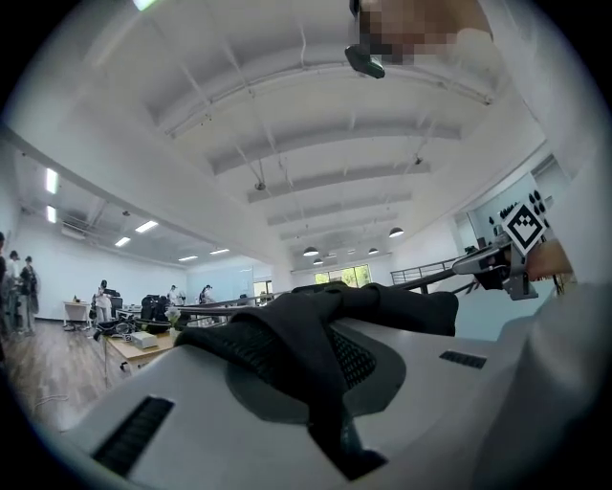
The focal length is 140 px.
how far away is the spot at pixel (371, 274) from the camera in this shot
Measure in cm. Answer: 713.8 centimetres.
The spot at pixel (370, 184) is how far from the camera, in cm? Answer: About 406.5 centimetres.
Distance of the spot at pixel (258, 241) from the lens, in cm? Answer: Around 450.2 centimetres.
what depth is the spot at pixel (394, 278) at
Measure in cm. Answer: About 705.8 centimetres.
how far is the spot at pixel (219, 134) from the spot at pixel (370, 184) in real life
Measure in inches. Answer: I'd say 160.5 inches.
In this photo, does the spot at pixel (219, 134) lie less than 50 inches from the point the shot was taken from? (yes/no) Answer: no
